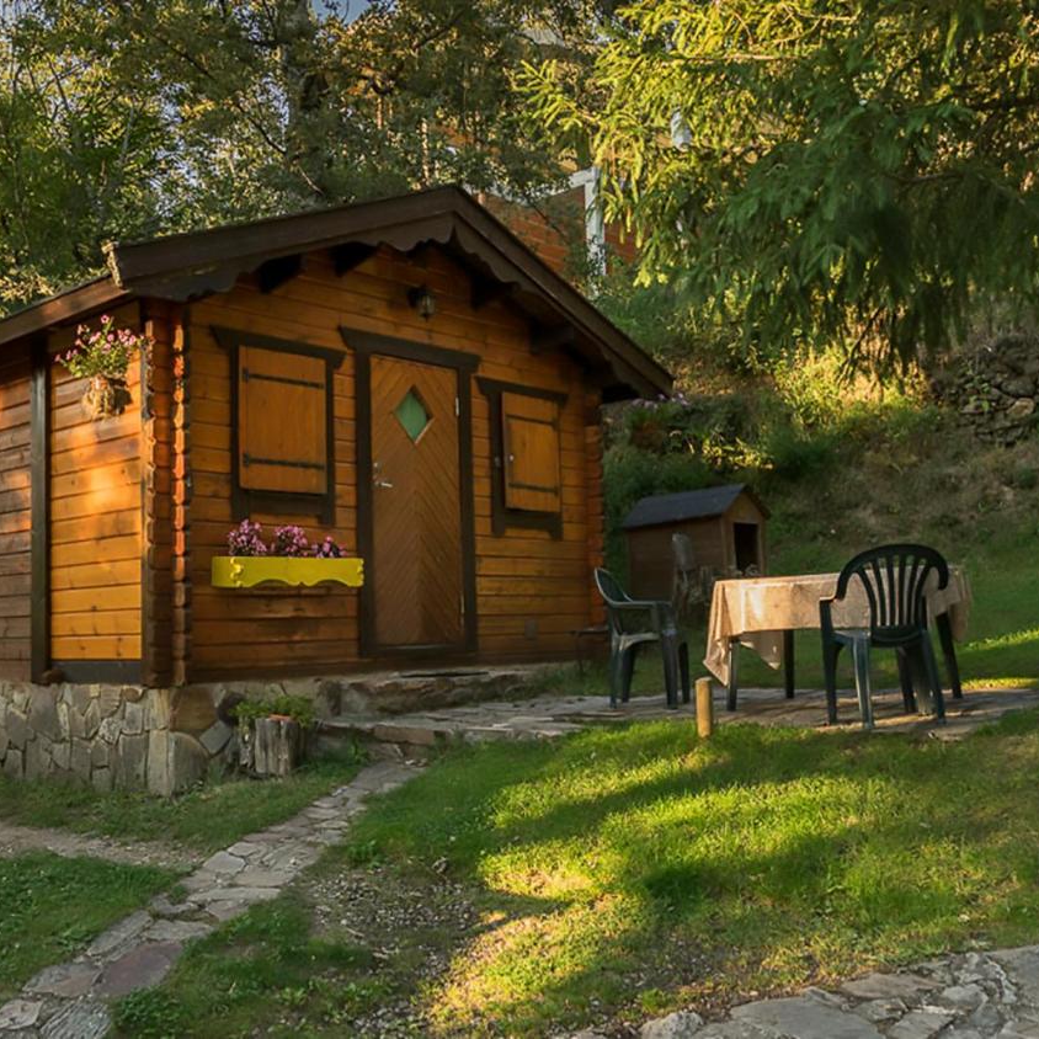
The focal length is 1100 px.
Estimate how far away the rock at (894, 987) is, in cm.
328.7
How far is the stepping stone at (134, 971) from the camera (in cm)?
387.9
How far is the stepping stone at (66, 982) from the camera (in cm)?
390.0
